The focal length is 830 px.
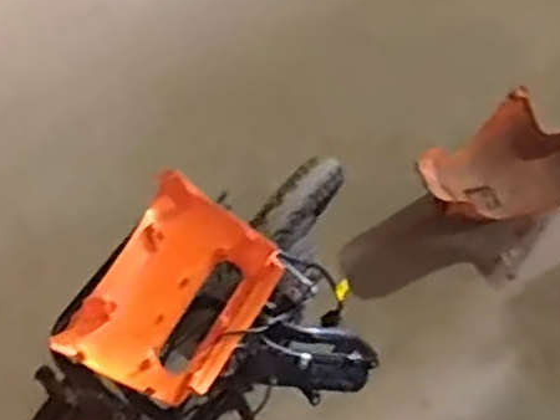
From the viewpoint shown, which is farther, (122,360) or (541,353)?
(541,353)

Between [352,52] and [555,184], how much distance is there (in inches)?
21.46

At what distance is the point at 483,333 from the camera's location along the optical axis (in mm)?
1609

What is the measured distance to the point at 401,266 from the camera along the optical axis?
5.404 feet

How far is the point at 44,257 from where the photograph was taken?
1877mm

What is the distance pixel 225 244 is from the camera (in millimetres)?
971

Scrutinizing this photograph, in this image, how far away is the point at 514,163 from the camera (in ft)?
5.692

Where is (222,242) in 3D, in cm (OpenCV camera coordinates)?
(-6.8, 3.9, 97.0)

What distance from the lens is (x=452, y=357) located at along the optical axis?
5.151 ft

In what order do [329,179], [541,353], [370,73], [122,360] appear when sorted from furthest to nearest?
1. [370,73]
2. [541,353]
3. [329,179]
4. [122,360]

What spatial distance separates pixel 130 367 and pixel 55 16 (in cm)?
121.3

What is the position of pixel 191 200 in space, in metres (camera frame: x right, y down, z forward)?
(-0.106, -0.010, 0.982)

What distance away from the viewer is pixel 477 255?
1653mm

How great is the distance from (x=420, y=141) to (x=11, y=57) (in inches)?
37.09

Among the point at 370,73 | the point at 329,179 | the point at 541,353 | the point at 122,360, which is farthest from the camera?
the point at 370,73

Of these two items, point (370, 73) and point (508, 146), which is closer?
point (508, 146)

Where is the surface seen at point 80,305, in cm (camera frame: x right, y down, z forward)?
(-23.1, 10.9, 93.3)

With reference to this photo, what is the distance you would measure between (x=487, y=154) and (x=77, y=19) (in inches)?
37.21

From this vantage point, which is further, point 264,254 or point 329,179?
point 329,179

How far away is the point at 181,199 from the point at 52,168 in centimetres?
101.9

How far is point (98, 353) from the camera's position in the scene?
899 millimetres

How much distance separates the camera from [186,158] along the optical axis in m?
1.966

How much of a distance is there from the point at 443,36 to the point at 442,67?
7.3 centimetres
